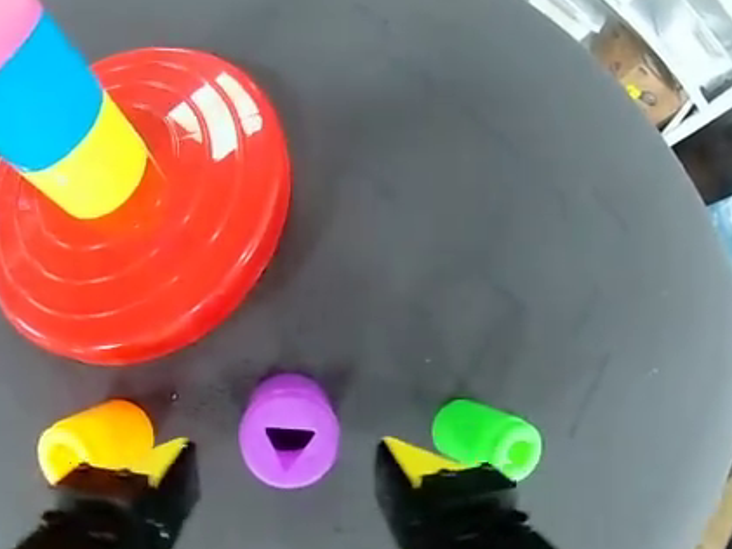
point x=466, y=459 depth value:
5.1 inches
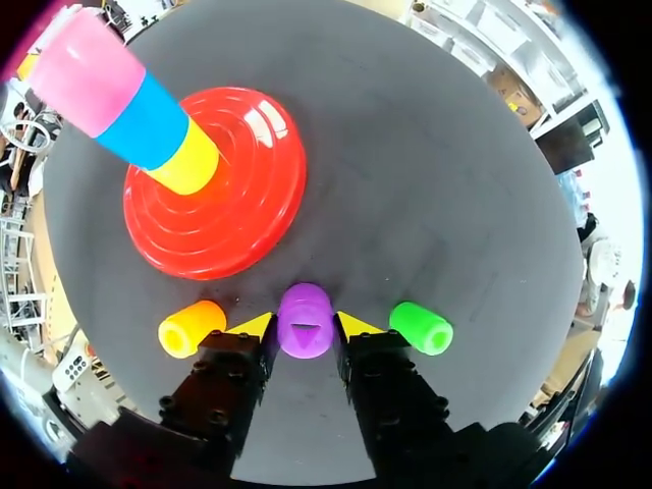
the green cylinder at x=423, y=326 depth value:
4.4 inches
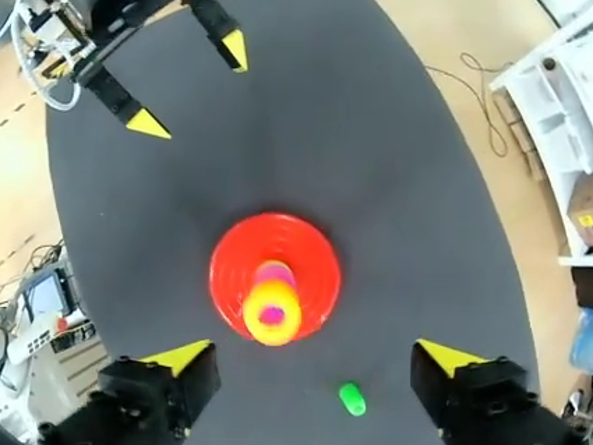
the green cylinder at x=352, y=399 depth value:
13.4 inches
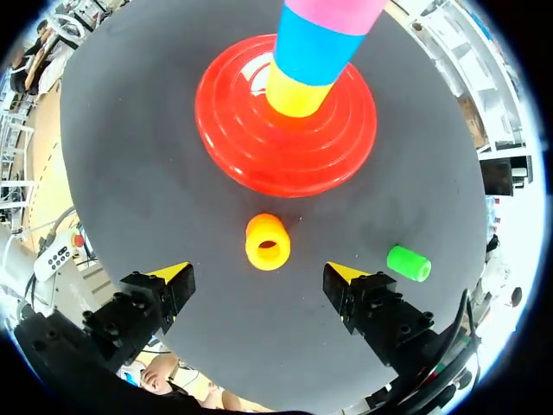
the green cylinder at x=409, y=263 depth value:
5.2 inches
